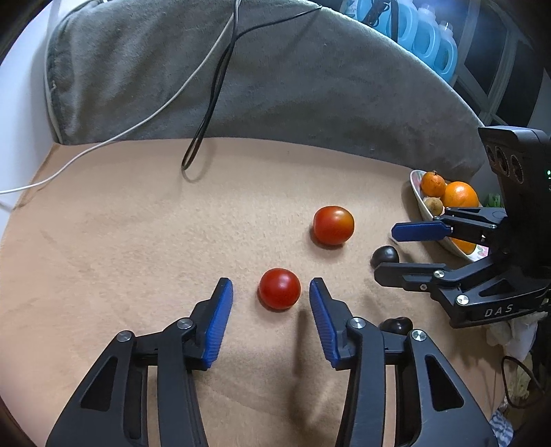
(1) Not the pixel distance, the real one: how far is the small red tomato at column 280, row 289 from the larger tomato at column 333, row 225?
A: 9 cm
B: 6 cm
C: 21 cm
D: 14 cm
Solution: B
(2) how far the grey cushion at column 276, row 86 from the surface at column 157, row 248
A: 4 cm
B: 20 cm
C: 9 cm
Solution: B
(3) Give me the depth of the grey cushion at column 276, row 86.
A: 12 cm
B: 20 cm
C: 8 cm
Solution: B
